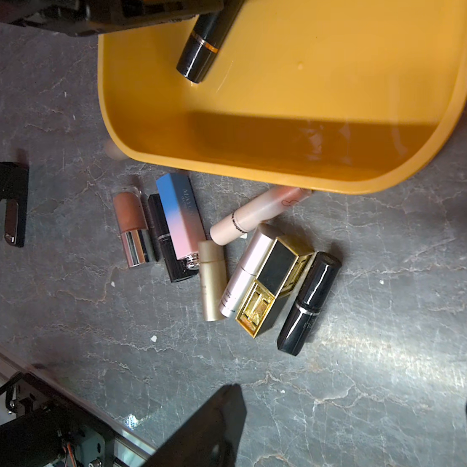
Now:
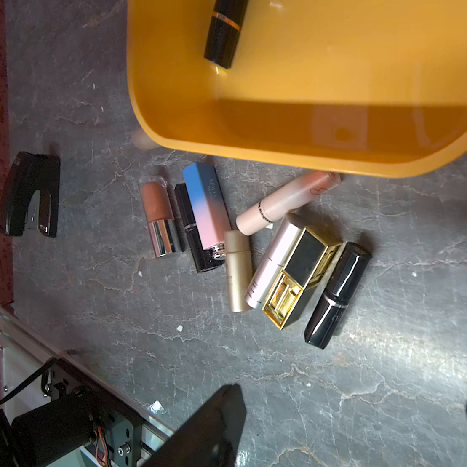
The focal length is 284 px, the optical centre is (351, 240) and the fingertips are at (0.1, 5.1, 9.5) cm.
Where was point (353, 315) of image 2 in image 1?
[325, 322]
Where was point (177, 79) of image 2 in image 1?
[150, 92]
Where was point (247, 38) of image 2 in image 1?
[222, 55]
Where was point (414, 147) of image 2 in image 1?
[378, 162]
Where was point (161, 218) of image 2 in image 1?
[135, 228]
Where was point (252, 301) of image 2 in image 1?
[226, 310]
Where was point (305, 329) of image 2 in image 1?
[278, 336]
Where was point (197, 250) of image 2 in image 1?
[171, 260]
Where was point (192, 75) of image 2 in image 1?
[165, 88]
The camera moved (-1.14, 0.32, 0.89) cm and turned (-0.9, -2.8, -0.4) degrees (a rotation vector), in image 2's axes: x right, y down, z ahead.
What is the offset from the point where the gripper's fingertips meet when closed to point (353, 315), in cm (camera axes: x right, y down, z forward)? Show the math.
Match in image 1: (325, 322)
Lens distortion: small
Corrected for the turn = (325, 322) rotated by (0.9, 2.8, 0.4) degrees = (338, 317)
Disparity in x = 338 - 353 = -15 px
Pixels from centre = 338 - 351 = -13 px
Depth = (focal length * move right - pixels from centre * move ahead) / disparity = (284 * (-1.14) - (-13) * 0.89) / (-15) = (-323.76 - (-11.57)) / (-15) = -312.19 / (-15) = 20.8 cm
Right of the camera ~ 0.1 cm
Down from the camera ~ 5.1 cm
From the fingertips = (right, down, depth) - fingertips = (0.1, 5.1, 20.8) - (0.1, 5.1, 9.5) = (0.0, 0.0, 11.3) cm
Between the fingers? no
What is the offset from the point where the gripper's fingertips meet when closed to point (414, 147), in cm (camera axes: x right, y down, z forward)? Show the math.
Match in image 1: (378, 162)
Lens distortion: small
Corrected for the turn = (378, 162) rotated by (0.9, 2.8, 0.4) degrees = (393, 157)
Disparity in x = 393 - 414 = -21 px
Pixels from centre = 393 - 351 = 42 px
Depth = (focal length * move right - pixels from centre * move ahead) / disparity = (284 * (-1.14) - 42 * 0.89) / (-21) = (-323.76 - 37.38) / (-21) = -361.14 / (-21) = 17.2 cm
Right of the camera ~ 3.8 cm
Down from the camera ~ -5.3 cm
From the fingertips = (right, down, depth) - fingertips = (3.8, -5.3, 17.2) - (0.1, 5.1, 9.5) = (3.7, -10.4, 7.7) cm
Between the fingers? no
